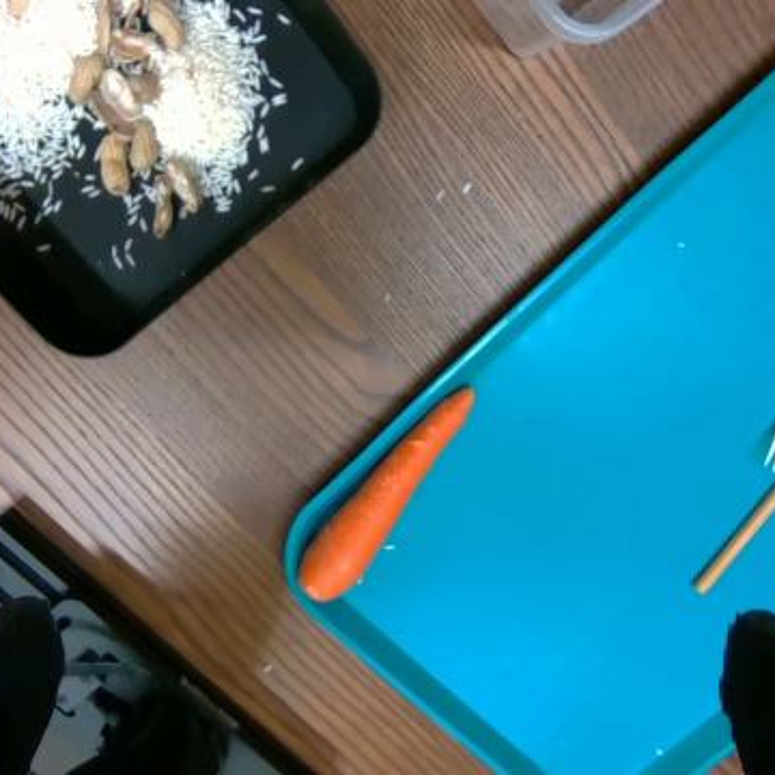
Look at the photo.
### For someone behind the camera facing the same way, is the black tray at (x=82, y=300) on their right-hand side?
No

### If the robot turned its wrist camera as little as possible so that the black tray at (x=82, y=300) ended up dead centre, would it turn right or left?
Left

